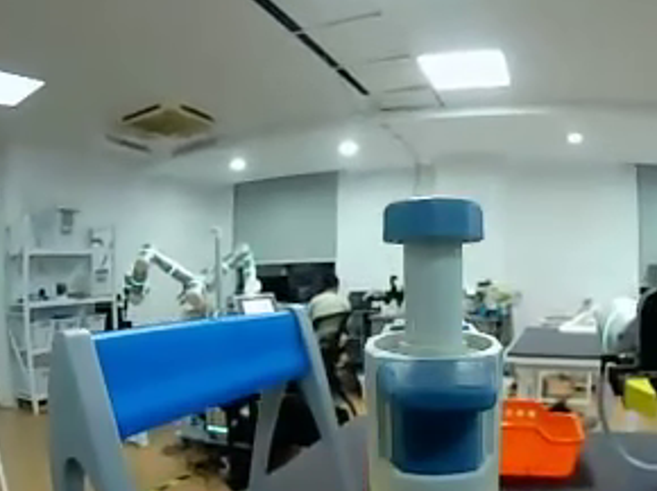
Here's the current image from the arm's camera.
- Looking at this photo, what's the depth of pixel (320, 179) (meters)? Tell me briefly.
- From the lens, pixel (320, 179) is about 6.317 meters away.
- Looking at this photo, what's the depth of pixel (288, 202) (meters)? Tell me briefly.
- From the lens, pixel (288, 202) is about 6.463 meters away.
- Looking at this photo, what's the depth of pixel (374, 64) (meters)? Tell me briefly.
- From the lens, pixel (374, 64) is about 3.340 meters away.
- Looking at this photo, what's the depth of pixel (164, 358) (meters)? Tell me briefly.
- From the lens, pixel (164, 358) is about 0.328 meters away.
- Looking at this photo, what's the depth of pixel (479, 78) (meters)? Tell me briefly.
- From the lens, pixel (479, 78) is about 3.343 meters away.
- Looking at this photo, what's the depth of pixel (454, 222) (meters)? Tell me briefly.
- From the lens, pixel (454, 222) is about 0.089 meters away.
